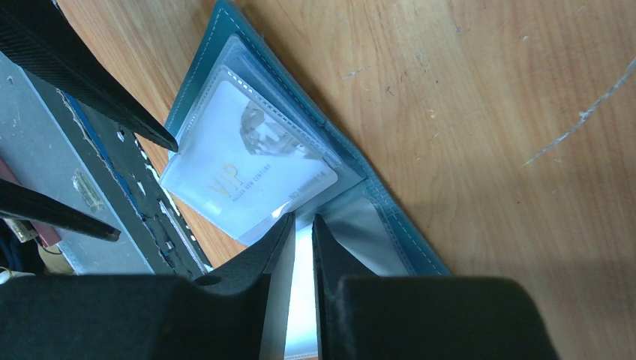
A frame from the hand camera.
How far back from the lens is pixel 403,36? Answer in metres. Digits only. Answer: 0.095
Estimate the distance from the camera to pixel 211,121. Answer in metres. Digits only. Answer: 0.133
At what distance from the camera does pixel 236,142 appear? Answer in metres. Digits only. Answer: 0.132
Please tell me the depth of pixel 45,118 as seen from the camera. Answer in metres. Digits only. Answer: 0.307
What's the depth of pixel 252,150 in this frame? Answer in metres. Digits only. Answer: 0.131
depth from camera for pixel 370,148
Answer in metres. Digits only. Answer: 0.118
distance pixel 370,148 and pixel 236,142
Answer in metres. Digits only. Answer: 0.054
Looking at this photo, what's the depth of pixel 201,91? Answer in metres. Digits only. Answer: 0.145
